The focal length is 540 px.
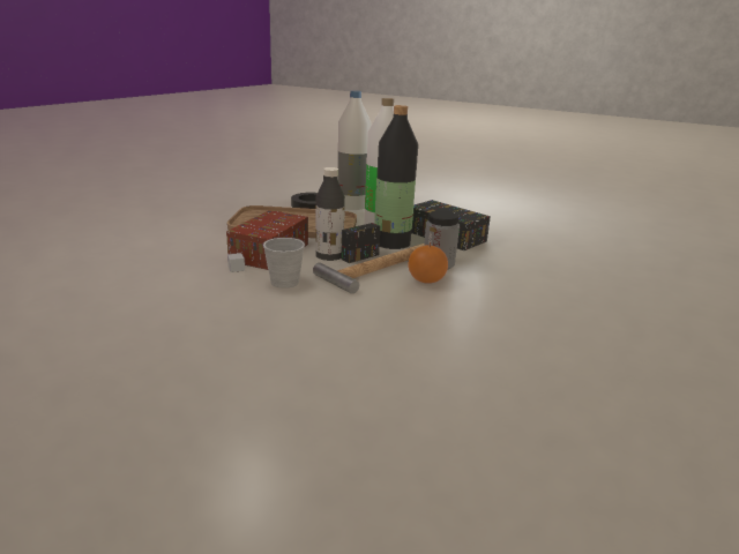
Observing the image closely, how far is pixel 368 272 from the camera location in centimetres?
110.3

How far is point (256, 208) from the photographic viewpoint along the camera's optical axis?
1459mm

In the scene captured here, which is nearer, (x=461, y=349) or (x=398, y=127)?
(x=461, y=349)

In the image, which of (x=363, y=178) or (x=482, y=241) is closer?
(x=482, y=241)

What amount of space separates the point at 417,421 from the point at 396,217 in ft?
2.01

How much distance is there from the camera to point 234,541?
0.52 meters

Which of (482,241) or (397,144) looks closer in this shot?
(397,144)

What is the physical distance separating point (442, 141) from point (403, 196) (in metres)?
1.50

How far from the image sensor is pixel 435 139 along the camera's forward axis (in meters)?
2.65

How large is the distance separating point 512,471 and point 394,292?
1.555 ft

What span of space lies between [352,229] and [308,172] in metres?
0.81

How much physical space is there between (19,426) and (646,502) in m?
0.72

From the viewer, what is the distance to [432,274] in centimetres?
104.4

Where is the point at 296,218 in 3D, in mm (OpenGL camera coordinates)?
(-162, 129, -1202)

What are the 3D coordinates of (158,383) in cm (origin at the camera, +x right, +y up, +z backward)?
(-28.7, -14.5, -73.9)

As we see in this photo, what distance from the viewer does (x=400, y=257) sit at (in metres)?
1.15

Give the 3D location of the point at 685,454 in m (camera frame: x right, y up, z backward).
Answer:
(0.382, -0.215, -0.658)

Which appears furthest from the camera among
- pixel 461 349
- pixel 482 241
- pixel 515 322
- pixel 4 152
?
pixel 4 152

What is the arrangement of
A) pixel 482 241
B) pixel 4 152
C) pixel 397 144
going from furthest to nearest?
pixel 4 152, pixel 482 241, pixel 397 144

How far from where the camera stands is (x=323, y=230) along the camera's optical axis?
1.14m

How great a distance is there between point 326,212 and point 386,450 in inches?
23.63

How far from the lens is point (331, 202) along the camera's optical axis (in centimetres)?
111.5

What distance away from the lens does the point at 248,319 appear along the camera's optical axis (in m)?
0.92
